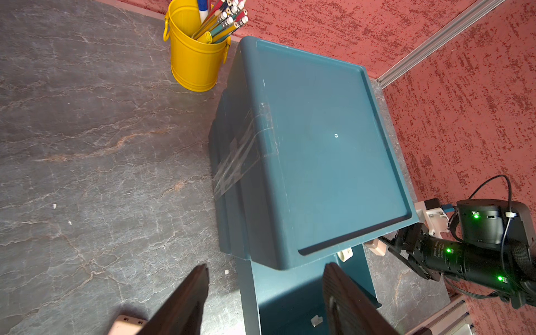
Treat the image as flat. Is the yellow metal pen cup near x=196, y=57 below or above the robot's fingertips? above
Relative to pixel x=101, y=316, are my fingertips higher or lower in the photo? higher
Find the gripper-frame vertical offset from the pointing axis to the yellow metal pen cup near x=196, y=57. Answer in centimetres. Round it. 10 centimetres up
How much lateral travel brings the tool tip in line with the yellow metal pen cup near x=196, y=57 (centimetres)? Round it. 12 centimetres to the left
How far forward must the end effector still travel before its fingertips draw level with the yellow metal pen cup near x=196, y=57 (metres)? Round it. 0.30 metres
